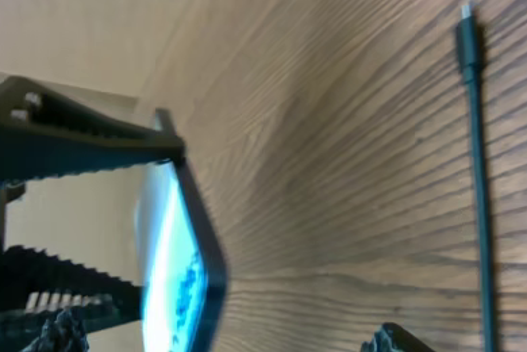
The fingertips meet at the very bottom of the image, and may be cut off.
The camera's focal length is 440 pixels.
> Operator check: the phone left or right of TCP?
left
> How far in front of the tool tip does the phone sit along the gripper's axis, ignoring sideways offset?
roughly 4.0 centimetres
